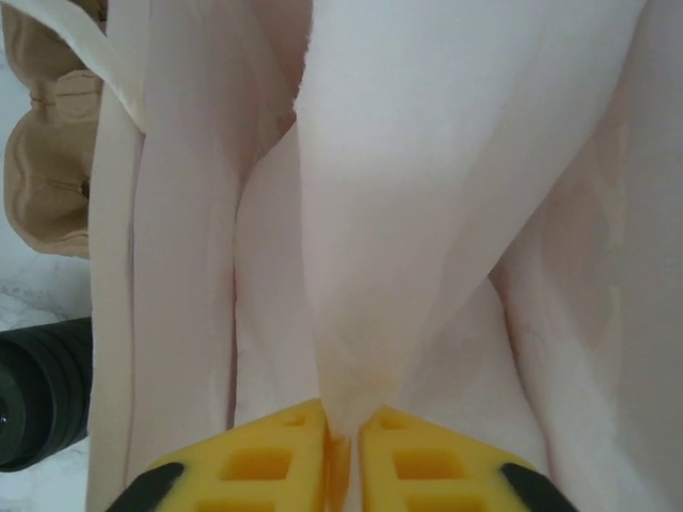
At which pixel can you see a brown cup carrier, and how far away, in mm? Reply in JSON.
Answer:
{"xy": [43, 171], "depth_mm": 290}

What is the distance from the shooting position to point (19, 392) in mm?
248

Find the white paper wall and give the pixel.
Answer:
(427,214)

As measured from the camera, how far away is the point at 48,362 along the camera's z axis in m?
0.260

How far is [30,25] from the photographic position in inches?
11.40

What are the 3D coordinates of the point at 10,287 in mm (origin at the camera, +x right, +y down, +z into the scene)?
(-283, 24, 356)

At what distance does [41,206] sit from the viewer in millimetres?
287

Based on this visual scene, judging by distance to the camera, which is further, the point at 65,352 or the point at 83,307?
the point at 83,307

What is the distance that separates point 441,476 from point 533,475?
1.6 centimetres

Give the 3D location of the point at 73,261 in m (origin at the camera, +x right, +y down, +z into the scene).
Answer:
(-0.227, 0.002, 0.352)

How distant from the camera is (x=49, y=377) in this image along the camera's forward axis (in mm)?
257

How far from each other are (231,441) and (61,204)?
0.300 m

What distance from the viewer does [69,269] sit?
0.352 meters

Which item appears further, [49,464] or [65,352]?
[49,464]

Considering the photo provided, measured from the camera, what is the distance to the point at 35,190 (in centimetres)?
28.5

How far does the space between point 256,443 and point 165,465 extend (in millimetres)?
14

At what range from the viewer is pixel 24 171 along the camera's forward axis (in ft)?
0.924

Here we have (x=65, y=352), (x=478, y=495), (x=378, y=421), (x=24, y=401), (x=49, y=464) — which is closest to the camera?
(x=478, y=495)
